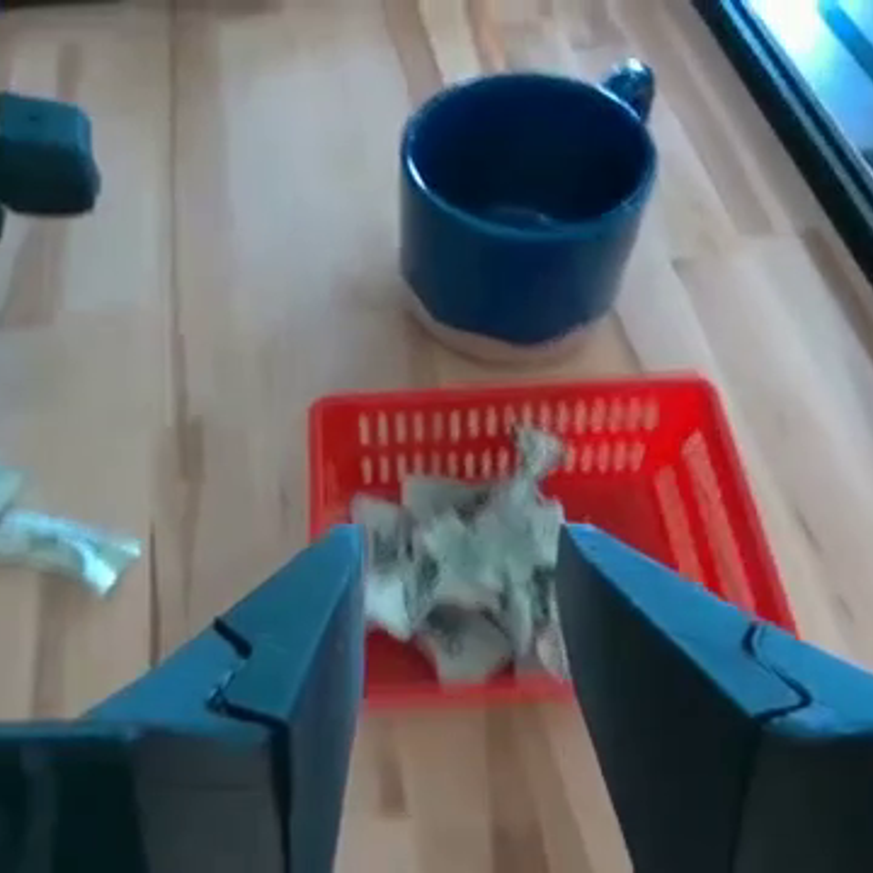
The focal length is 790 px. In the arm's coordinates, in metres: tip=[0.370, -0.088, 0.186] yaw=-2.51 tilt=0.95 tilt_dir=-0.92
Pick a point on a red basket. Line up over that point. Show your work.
Red basket: at (646, 481)
Spot straight below the gripper: (451, 802)
Error right in the picture ≈ 0.086 m
Error up in the picture ≈ 0.122 m
Picture right, in the arm's axes = (cos(yaw), sin(yaw)) = (cos(-2.51), sin(-2.51)) = (-0.807, -0.590)
Picture up, in the arm's axes = (-sin(yaw), cos(yaw)) = (0.590, -0.807)
Move = error right · picture right + error up · picture up = 0.086 · (-0.807, -0.590) + 0.122 · (0.590, -0.807) = (0.003, -0.149) m
Target = tip + move = (0.370, -0.088) + (0.003, -0.149) = (0.373, -0.237) m
Length of the move = √(0.003² + (-0.149)²) = 0.149 m
Lined up before moving (within 0.02 m)? 0.149 ≥ 0.02, so no
